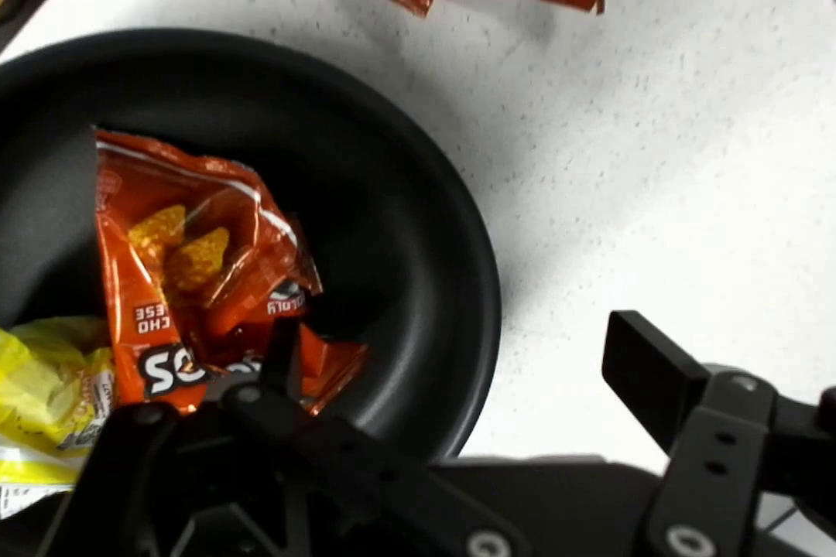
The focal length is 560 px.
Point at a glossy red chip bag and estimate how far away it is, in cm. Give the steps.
Position in the image: (209, 273)
Edges: (103, 276), (306, 252)
Apparent span = sqrt((306 - 103)^2 + (276 - 252)^2) = 204 px
Physical span ≈ 8.7 cm
Distance = focal length * physical span / apparent span = 560 * 8.7 / 204 = 23.9 cm
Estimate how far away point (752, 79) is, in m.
0.319
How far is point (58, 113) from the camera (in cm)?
24.2
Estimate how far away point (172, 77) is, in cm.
24.4
